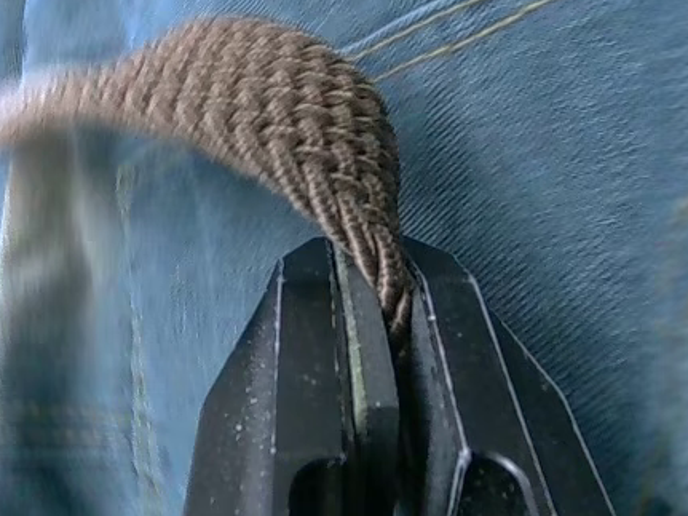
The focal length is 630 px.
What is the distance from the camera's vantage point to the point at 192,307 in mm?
131

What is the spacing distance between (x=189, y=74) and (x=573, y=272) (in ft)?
0.206

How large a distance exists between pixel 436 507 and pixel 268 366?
0.021 metres

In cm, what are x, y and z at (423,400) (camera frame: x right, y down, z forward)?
(0.8, 1.4, 6.4)

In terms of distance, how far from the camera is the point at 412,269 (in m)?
0.074

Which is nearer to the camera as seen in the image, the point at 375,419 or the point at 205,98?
the point at 375,419

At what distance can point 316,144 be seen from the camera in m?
0.078

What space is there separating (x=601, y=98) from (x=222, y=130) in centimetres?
5.4

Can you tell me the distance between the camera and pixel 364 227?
0.075m

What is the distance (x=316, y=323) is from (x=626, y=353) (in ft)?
0.149

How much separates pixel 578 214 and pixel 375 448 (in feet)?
0.161

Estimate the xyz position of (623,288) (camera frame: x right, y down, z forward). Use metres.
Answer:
(0.039, 0.004, 0.087)

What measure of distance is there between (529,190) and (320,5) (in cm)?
5.8

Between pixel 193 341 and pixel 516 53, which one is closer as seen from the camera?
pixel 516 53

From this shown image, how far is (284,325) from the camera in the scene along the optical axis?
0.067 meters

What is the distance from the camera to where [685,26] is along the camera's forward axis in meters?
0.081

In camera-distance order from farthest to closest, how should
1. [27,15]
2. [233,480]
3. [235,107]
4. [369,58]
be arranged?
[27,15] → [369,58] → [235,107] → [233,480]

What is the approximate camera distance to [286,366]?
0.063 m

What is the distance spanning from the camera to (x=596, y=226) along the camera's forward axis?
90mm

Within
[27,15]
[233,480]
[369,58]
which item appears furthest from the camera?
[27,15]

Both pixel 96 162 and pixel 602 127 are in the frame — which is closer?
pixel 602 127

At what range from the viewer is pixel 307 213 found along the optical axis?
7.8 cm

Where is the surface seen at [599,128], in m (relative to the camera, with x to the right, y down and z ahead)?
(0.037, -0.019, 0.090)
